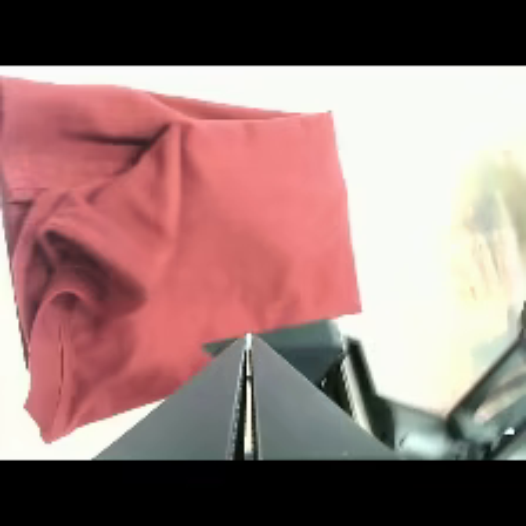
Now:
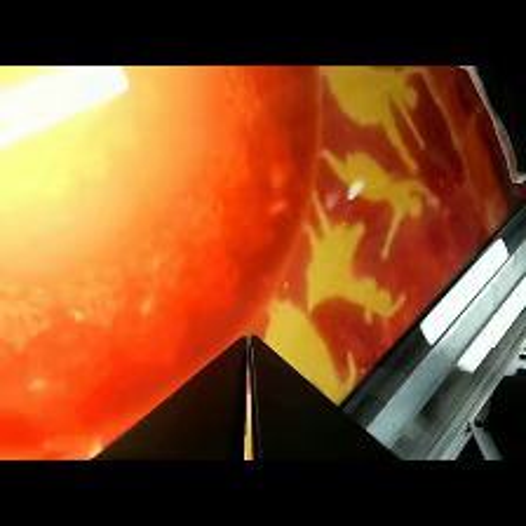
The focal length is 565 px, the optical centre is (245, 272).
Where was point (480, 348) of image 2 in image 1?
out of view
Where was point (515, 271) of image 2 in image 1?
out of view
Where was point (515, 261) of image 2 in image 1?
out of view
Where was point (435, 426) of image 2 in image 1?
out of view
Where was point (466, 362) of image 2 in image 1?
out of view
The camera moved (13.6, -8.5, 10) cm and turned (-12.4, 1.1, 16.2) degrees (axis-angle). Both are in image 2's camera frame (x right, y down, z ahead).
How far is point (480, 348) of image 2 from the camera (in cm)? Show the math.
Match in image 1: out of view, so can't triangulate
Depth by eye ~ 69.9 cm
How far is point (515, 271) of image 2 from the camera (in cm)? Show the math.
Match in image 1: out of view, so can't triangulate
Depth by eye ~ 74.7 cm
